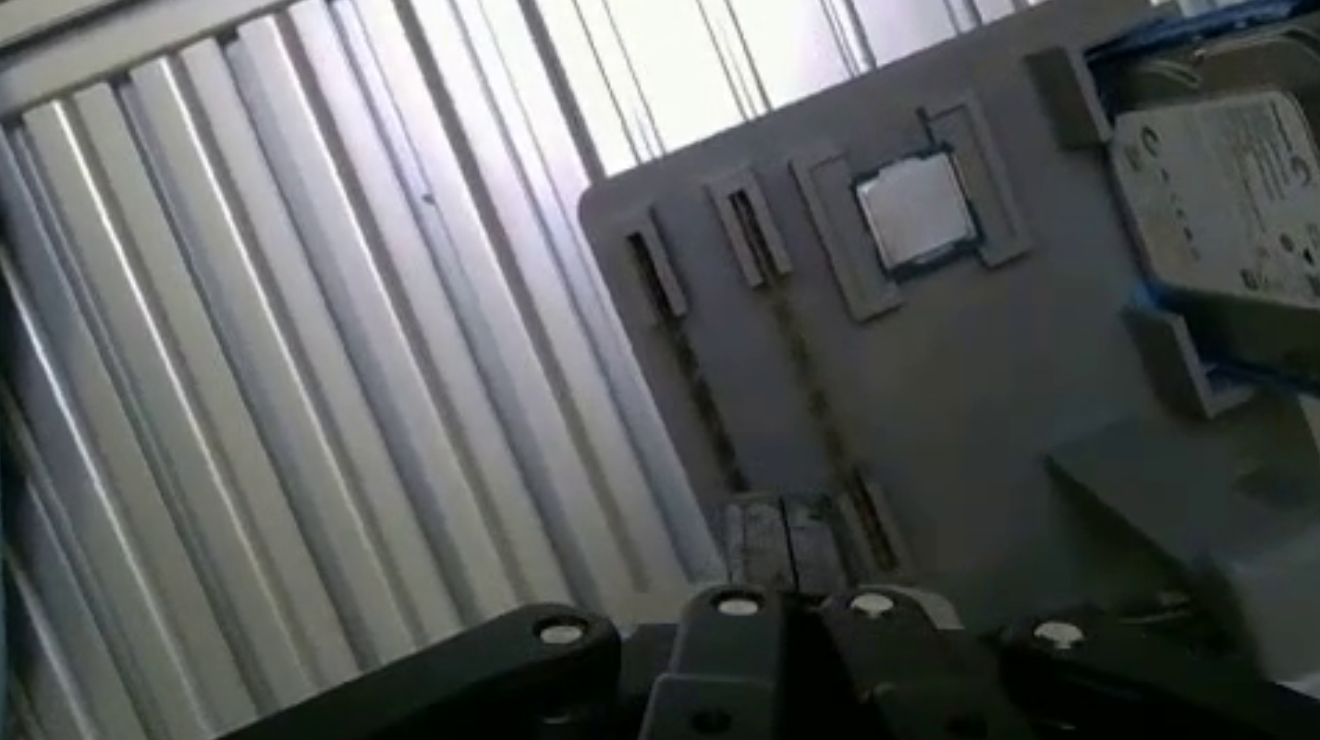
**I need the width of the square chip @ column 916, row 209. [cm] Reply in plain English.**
Edge to edge, the square chip @ column 916, row 209 spans 3.3 cm.

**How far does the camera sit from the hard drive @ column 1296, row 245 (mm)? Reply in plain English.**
The camera is separated from the hard drive @ column 1296, row 245 by 274 mm.

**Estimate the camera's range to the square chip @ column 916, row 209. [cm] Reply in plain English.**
The range from the camera to the square chip @ column 916, row 209 is 35.9 cm.

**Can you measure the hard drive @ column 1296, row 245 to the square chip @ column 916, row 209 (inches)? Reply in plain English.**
The distance from the hard drive @ column 1296, row 245 to the square chip @ column 916, row 209 is 4.6 in.

